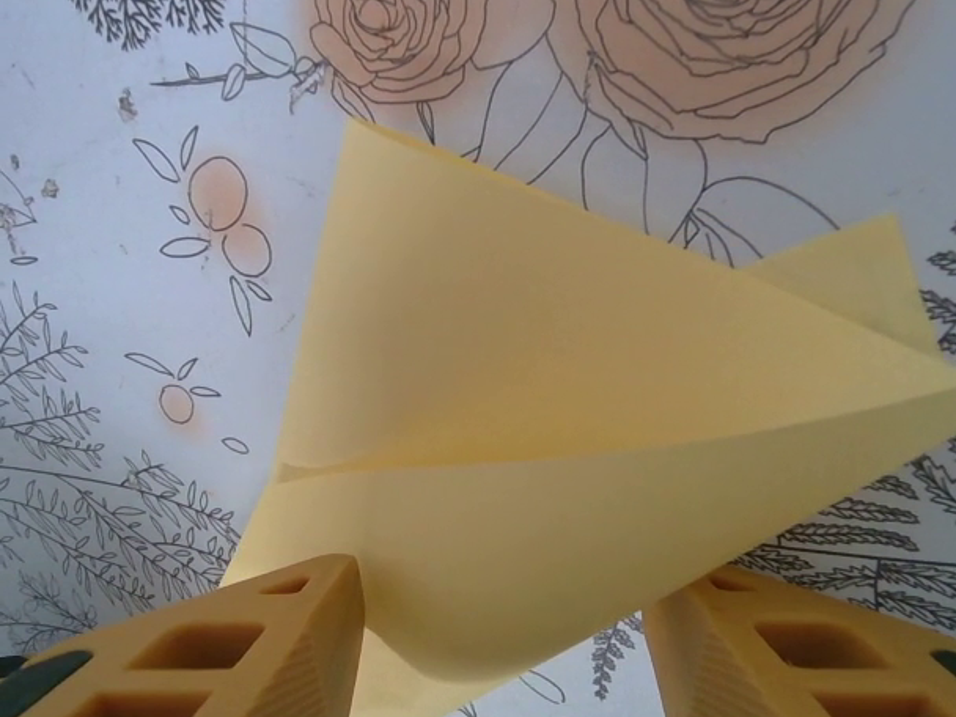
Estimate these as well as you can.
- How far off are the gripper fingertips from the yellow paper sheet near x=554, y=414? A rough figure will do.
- Approximately 0.03 meters.
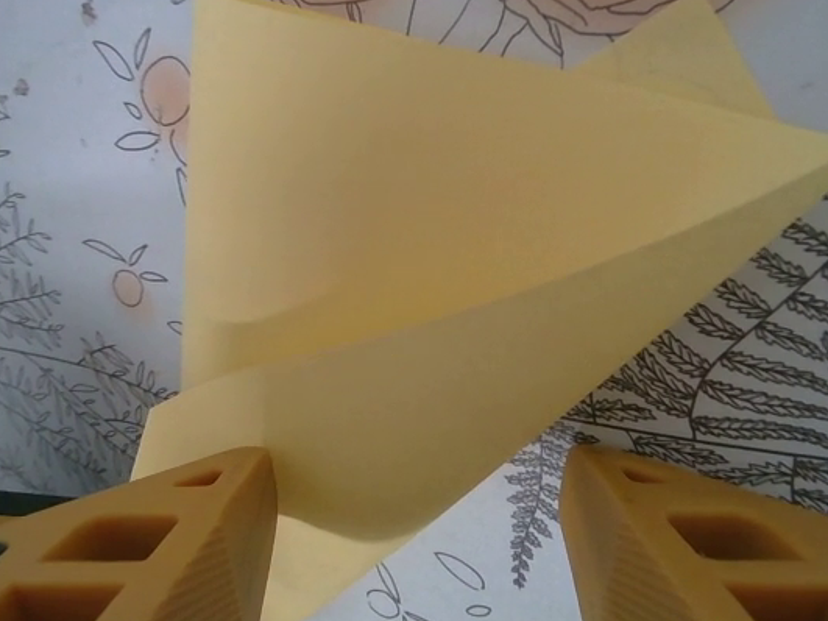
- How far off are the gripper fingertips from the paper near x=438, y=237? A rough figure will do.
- Approximately 0.04 meters.
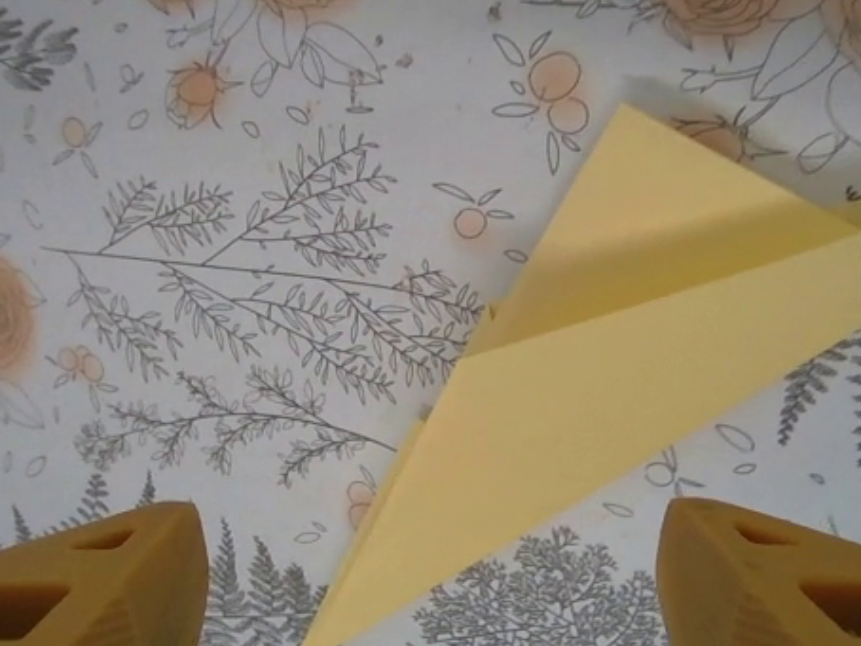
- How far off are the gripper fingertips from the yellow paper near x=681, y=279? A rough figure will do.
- Approximately 0.10 meters.
